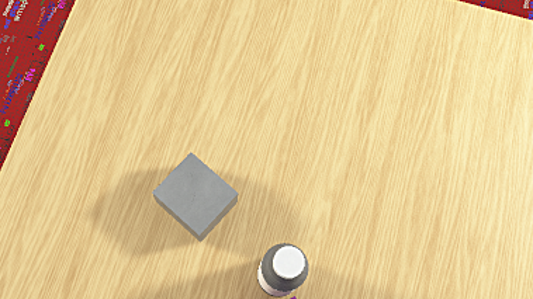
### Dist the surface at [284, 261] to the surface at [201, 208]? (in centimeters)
13cm

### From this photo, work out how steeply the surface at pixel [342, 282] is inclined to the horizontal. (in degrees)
0 deg

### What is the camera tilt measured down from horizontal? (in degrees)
72 deg

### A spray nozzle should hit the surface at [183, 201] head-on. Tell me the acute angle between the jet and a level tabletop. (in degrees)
90 deg

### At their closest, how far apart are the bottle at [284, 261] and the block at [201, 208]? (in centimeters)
7cm

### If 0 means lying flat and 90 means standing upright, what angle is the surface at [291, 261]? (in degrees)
0 deg

